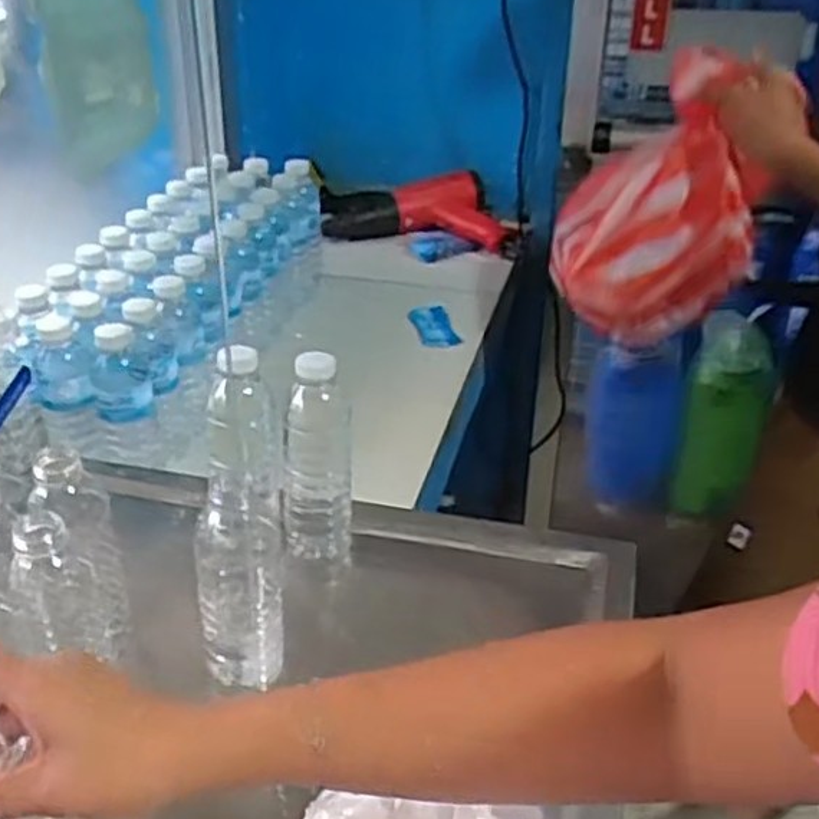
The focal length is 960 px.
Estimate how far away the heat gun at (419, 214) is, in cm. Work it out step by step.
Endpoints: (321, 217), (518, 231)
True span ≈ 29.4 cm
Span in pixels = √((518 - 321)² + (231 - 217)²) = 197 px
Depth = focal length × true span / span in pixels = 960 × 29.4 / 197 = 143.3 cm
